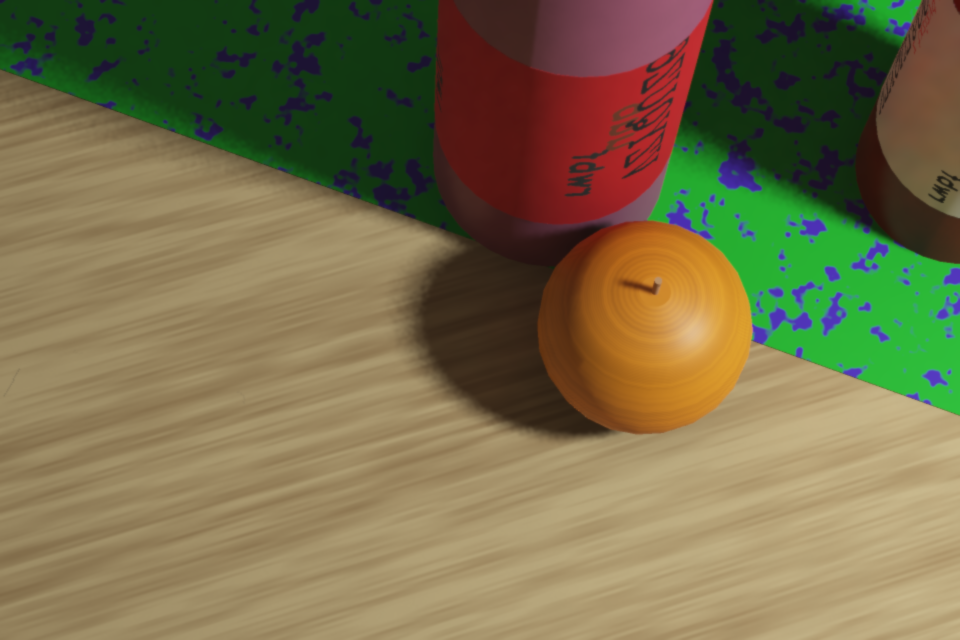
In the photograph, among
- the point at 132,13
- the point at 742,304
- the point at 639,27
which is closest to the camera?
the point at 639,27

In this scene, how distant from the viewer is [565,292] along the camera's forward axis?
2.500ft

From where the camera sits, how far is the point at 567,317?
75.8 cm

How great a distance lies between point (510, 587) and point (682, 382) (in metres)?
0.099

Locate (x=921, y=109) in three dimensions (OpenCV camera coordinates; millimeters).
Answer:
(150, -72, 756)

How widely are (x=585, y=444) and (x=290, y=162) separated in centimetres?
15.5

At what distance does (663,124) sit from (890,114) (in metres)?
0.094

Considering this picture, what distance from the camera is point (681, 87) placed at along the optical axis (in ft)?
2.396

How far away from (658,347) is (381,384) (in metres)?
0.115

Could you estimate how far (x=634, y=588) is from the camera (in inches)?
30.94

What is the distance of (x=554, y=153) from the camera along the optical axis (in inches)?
28.93

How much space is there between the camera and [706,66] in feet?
2.817

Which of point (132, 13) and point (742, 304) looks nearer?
point (742, 304)

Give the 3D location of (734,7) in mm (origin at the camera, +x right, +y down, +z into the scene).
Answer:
(99, -122, 868)

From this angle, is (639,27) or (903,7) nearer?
(639,27)

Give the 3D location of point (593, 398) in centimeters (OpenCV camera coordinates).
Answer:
(3.9, 2.7, 76.1)

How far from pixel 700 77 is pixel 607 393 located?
16.1 cm

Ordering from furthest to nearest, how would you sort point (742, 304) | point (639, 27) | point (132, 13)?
point (132, 13), point (742, 304), point (639, 27)

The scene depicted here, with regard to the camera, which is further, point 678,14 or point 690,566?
point 690,566

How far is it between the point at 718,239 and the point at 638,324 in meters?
0.098

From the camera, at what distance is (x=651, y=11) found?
65.1cm

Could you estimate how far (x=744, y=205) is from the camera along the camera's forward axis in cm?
83.9

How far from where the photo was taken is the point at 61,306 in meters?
0.816
